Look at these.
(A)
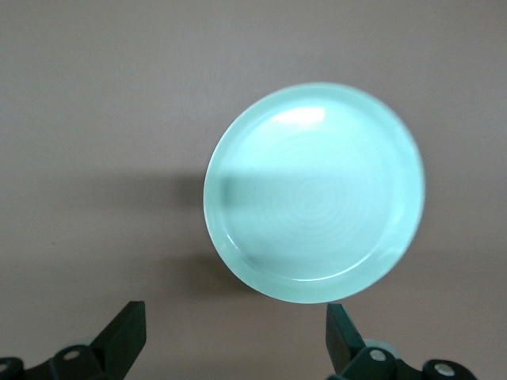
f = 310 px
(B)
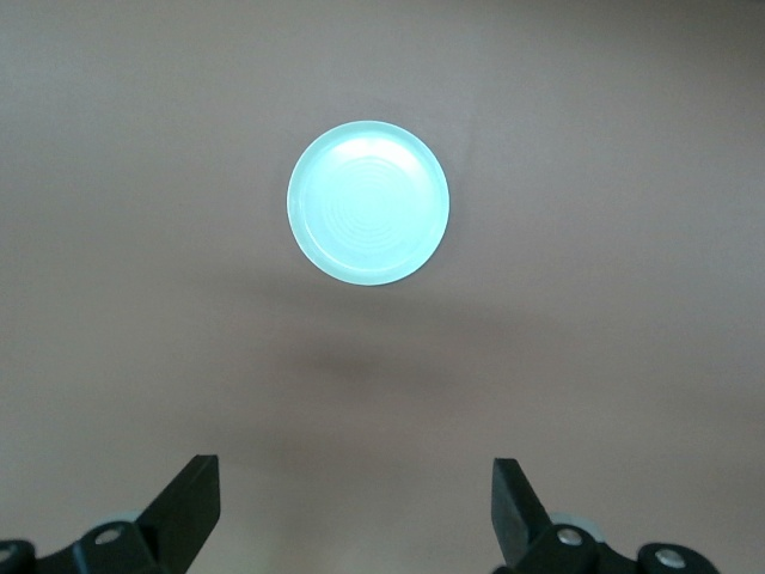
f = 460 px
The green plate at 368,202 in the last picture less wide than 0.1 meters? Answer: No
